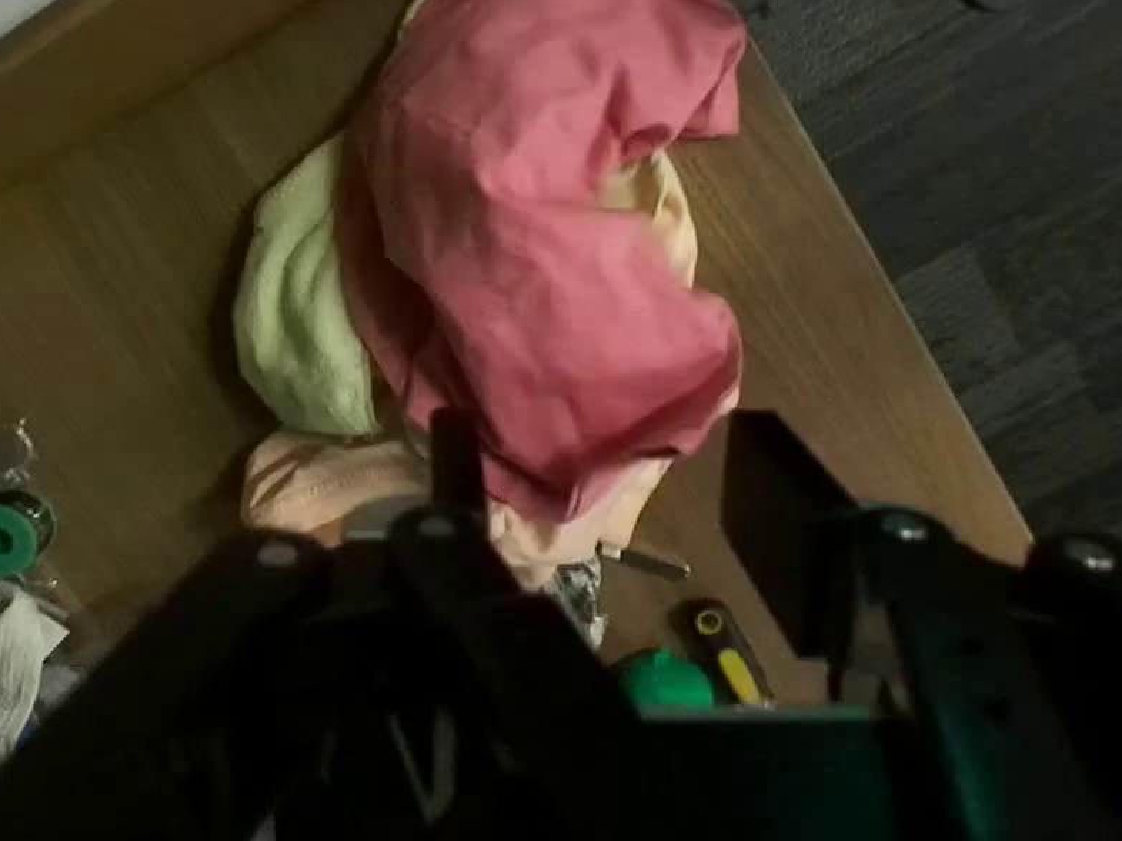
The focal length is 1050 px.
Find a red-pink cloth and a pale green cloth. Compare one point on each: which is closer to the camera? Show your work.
Red-pink cloth: at (536, 324), depth ≈ 51.6 cm
Pale green cloth: at (301, 353), depth ≈ 59.4 cm
Compare the depths: 51.6 < 59.4
Closer to the camera: red-pink cloth
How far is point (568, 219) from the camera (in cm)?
50.7
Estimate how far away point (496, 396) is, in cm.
53.2
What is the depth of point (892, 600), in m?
0.103
